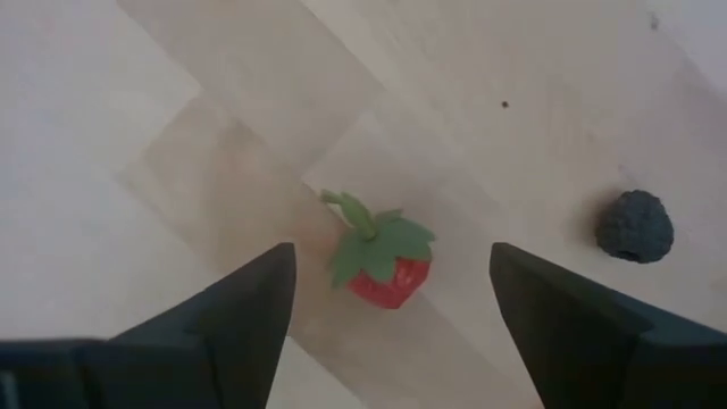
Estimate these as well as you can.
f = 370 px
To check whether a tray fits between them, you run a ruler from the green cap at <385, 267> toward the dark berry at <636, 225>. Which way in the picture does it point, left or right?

right

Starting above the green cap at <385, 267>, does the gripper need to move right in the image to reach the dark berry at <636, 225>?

yes

